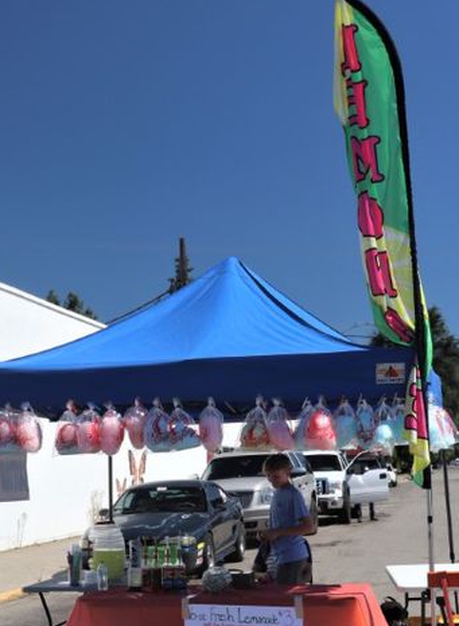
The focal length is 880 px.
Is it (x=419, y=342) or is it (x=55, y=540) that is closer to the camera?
(x=419, y=342)

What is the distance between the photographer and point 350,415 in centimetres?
667

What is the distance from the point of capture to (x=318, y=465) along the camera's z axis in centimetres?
2259

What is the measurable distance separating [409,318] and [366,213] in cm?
82

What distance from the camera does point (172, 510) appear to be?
41.1 ft

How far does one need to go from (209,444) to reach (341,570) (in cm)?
696

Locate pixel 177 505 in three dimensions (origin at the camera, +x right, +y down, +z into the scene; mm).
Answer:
(-759, 2786, 12695)

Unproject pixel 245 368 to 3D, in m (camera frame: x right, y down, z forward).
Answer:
(0.12, 0.42, 6.74)

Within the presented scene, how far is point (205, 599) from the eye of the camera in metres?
6.18

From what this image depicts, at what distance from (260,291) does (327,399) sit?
1.98m

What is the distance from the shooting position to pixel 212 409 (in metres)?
6.92

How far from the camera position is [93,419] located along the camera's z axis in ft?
24.0

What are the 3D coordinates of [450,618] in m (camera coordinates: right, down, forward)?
(1.50, 2.08, 5.96)

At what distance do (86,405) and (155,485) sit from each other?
6375 mm

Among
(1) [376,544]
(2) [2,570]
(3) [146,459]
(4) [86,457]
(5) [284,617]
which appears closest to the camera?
(5) [284,617]

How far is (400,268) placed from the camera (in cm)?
633

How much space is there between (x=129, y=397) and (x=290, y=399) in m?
1.27

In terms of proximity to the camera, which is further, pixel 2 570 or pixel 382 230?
pixel 2 570

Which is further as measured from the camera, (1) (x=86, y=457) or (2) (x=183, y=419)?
(1) (x=86, y=457)

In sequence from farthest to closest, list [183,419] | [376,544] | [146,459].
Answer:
[146,459] > [376,544] > [183,419]

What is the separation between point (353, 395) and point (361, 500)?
16.4 m

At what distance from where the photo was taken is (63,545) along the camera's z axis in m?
17.3

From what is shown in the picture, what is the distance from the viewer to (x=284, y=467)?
6.83 m
